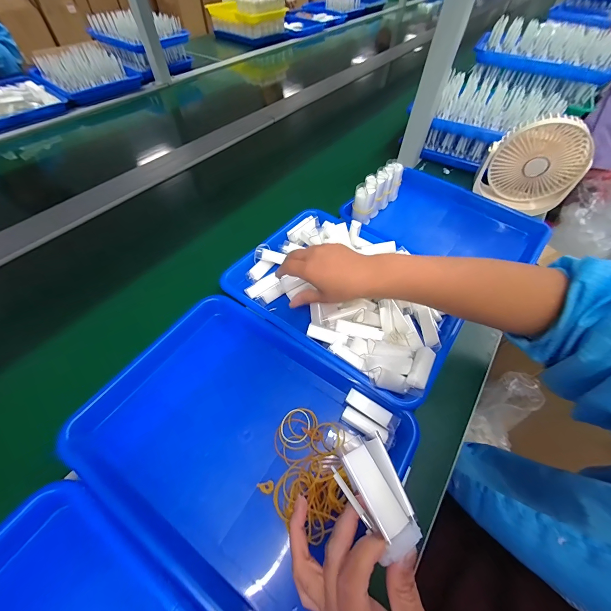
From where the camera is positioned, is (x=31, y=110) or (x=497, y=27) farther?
(x=31, y=110)

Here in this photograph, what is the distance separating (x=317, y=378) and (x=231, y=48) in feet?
5.466

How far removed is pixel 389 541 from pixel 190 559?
191 millimetres

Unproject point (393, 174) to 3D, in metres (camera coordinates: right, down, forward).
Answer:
(0.169, -0.250, 0.534)

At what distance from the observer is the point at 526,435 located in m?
0.691

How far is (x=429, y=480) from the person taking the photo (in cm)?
31.1

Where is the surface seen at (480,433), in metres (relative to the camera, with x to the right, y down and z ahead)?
(0.483, 0.353, 0.770)

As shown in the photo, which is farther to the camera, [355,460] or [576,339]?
[576,339]

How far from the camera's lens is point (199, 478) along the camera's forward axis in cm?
31.6

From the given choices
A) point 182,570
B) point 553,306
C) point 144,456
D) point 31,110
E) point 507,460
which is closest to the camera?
point 182,570

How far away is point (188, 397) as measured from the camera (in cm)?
36.6

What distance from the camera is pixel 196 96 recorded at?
3.759 feet

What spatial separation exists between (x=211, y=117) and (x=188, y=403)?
136.4 centimetres

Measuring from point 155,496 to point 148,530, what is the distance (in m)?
0.032

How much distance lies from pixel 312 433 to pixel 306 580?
0.132m

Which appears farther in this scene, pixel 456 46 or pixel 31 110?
pixel 31 110

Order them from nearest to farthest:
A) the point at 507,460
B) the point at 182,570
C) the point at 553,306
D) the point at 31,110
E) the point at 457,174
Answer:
the point at 182,570, the point at 553,306, the point at 507,460, the point at 457,174, the point at 31,110

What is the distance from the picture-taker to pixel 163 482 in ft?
0.993

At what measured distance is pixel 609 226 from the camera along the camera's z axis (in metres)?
1.255

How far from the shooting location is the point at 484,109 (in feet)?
2.082

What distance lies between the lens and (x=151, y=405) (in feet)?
1.138

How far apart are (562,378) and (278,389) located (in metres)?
0.297

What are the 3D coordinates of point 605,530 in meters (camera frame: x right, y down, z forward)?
(0.198, 0.149, 0.185)
